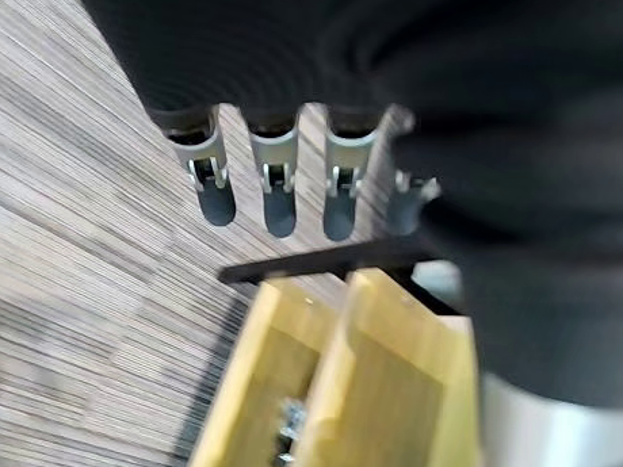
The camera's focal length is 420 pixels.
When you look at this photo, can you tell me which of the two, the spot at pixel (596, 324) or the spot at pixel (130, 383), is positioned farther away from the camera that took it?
spot at pixel (130, 383)

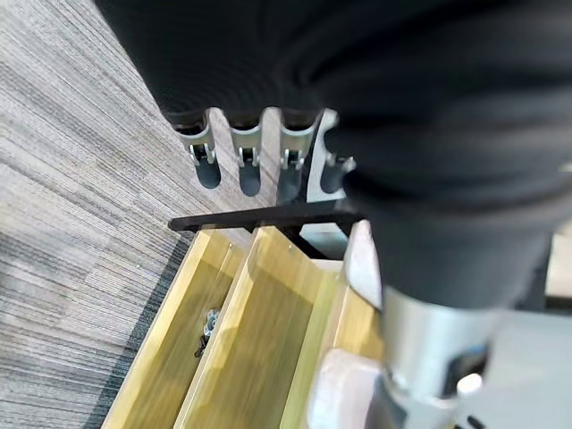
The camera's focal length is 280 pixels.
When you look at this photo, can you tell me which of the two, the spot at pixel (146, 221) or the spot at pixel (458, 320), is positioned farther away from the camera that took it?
spot at pixel (146, 221)

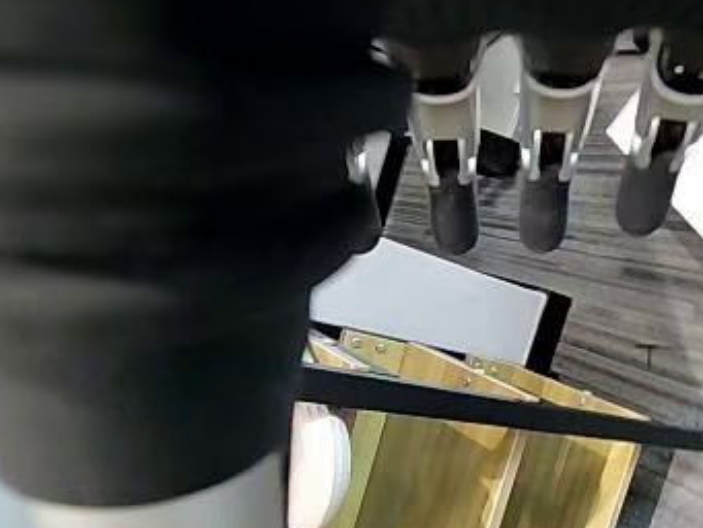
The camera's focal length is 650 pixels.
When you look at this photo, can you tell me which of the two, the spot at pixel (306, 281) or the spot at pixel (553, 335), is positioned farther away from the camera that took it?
spot at pixel (553, 335)

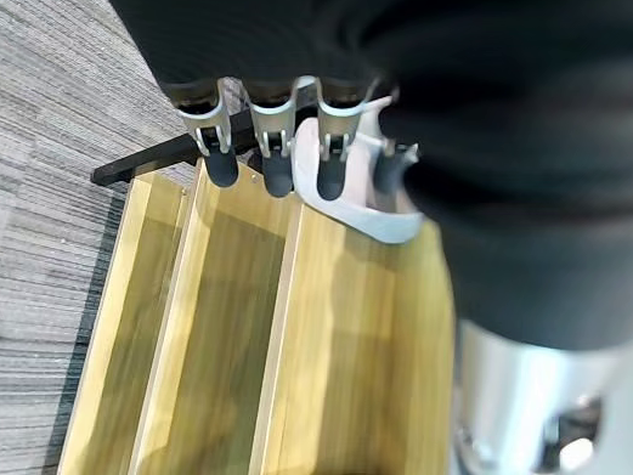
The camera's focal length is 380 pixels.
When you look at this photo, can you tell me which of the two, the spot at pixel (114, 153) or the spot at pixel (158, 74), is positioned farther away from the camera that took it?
spot at pixel (114, 153)

